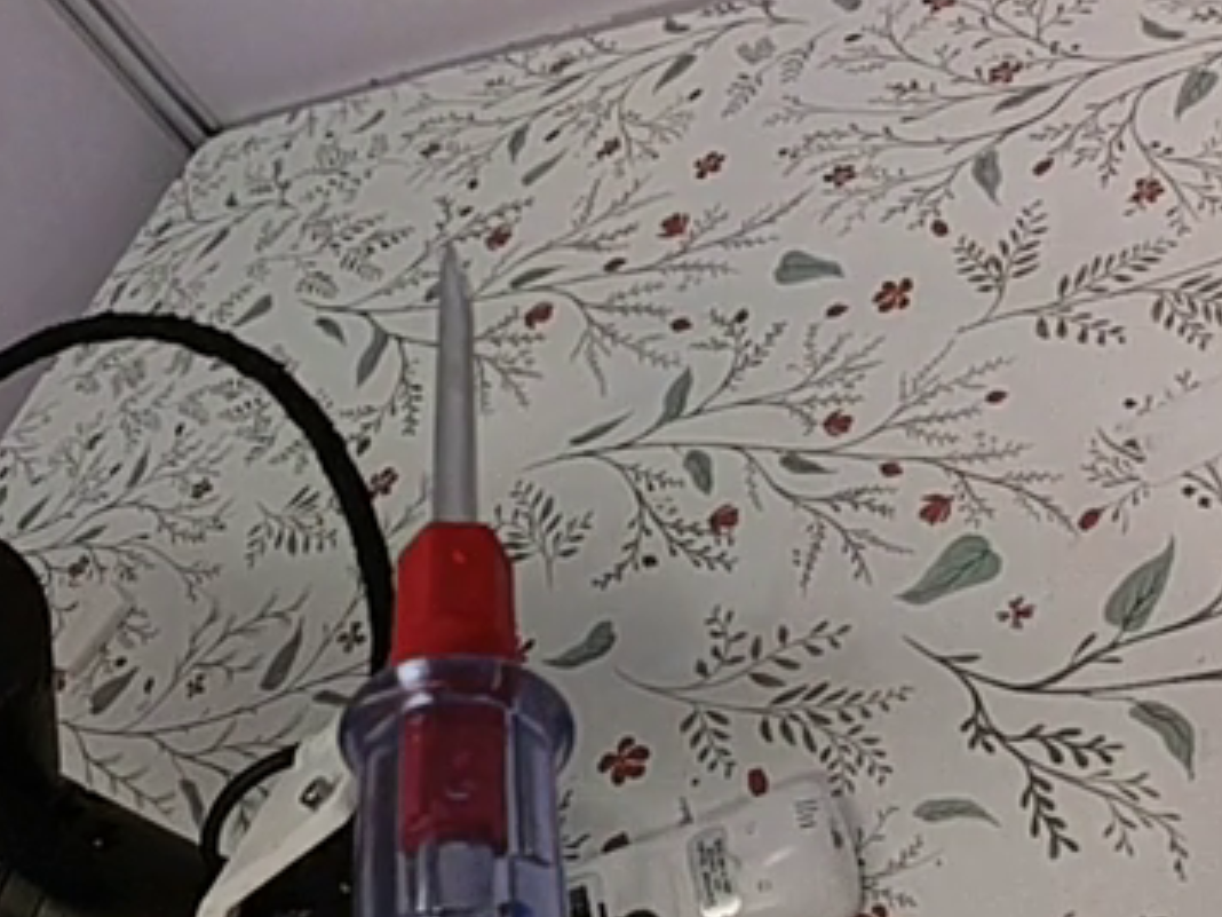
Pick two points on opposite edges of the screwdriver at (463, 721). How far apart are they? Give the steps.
Actual span ≈ 2.3 cm
Opposite edges: (344, 721), (571, 721)
Apparent span = 571 - 344 = 227 px
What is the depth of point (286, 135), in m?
0.840
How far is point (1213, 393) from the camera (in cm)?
31.7
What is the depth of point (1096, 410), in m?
0.340
